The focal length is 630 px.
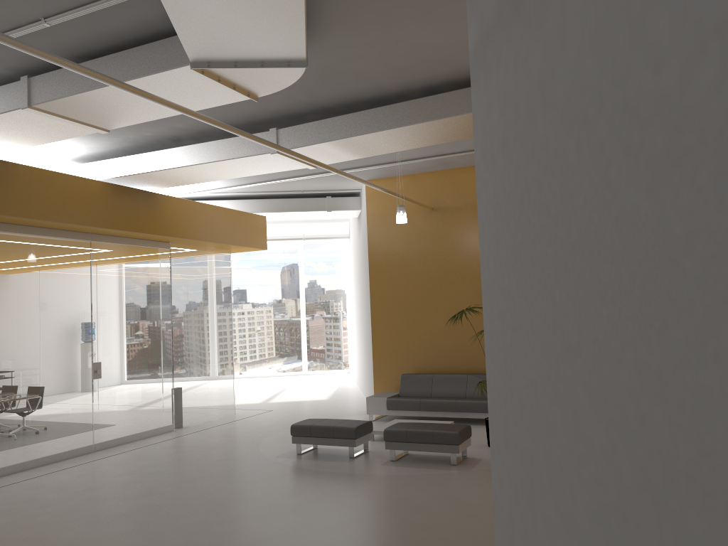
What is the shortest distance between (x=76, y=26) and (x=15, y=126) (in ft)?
6.59

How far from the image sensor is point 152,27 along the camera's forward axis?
5.58 meters

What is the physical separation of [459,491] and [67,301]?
6.19m

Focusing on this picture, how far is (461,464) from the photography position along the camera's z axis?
7.72 metres

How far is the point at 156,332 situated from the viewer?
10.7m

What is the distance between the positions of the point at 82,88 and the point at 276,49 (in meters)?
2.12

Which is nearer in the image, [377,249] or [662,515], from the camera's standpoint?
[662,515]

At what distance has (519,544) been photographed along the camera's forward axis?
364 cm

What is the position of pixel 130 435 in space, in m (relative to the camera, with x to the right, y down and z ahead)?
(-3.72, 2.59, 10.05)

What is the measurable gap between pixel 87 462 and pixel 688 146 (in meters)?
8.86

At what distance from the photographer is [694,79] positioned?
73.0 inches

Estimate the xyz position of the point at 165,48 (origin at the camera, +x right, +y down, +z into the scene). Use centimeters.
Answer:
(-176, -199, 559)

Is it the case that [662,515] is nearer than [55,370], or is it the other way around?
[662,515]

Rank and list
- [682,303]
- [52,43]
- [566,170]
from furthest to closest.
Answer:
[52,43], [566,170], [682,303]

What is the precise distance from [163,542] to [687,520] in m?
4.69

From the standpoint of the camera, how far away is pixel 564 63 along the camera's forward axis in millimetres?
2771

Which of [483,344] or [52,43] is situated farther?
[483,344]

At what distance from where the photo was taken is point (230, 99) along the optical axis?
6.38 meters

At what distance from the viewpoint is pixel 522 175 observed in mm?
3350

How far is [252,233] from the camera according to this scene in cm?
1259

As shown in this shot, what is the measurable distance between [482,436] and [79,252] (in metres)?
6.59

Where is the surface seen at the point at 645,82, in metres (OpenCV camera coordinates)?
(0.95, -0.64, 2.12)

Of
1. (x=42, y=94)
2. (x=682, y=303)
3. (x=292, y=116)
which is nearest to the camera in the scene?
(x=682, y=303)
